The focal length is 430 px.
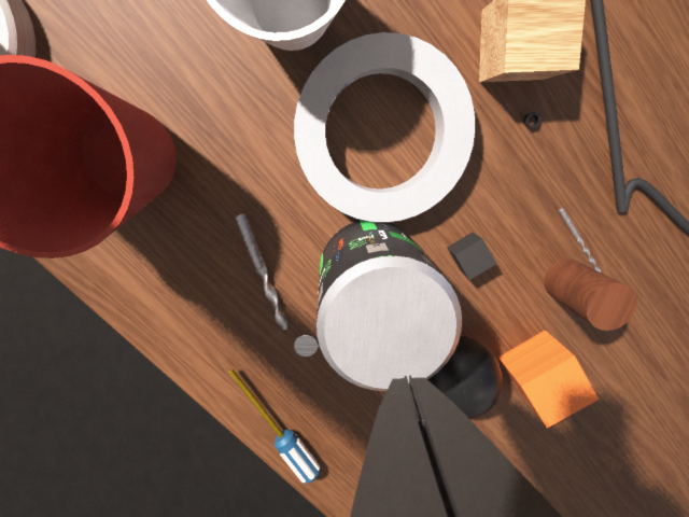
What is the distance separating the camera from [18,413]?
0.57m

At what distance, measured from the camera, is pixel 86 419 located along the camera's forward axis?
0.65 meters

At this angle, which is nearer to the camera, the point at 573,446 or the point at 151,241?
the point at 151,241

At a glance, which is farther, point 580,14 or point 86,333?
point 86,333

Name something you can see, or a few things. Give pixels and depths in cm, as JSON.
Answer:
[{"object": "ball", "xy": [470, 378], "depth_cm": 28.4}, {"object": "coin", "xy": [306, 345], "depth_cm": 33.2}, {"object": "block", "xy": [472, 255], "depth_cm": 29.7}, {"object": "can", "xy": [383, 307], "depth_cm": 21.0}, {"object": "cup", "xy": [72, 159], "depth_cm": 27.8}, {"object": "cylinder", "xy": [591, 294], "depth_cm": 27.2}]

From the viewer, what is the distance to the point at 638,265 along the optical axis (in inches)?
12.87

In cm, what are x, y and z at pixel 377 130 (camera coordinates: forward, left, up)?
(29.3, -2.2, 8.7)

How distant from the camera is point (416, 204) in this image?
284mm

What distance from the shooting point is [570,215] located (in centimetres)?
31.4

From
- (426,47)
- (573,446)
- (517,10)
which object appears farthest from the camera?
(573,446)

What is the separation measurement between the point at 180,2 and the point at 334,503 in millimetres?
401

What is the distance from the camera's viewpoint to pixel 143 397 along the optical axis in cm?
77.1

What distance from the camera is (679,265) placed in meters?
0.33

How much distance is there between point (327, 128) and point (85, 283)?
0.21 meters

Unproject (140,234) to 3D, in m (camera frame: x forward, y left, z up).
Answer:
(0.306, 0.146, 0.017)

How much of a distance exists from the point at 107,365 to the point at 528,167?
0.75 meters

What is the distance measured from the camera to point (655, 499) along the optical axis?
0.39m

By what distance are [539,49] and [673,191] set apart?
6.38 inches
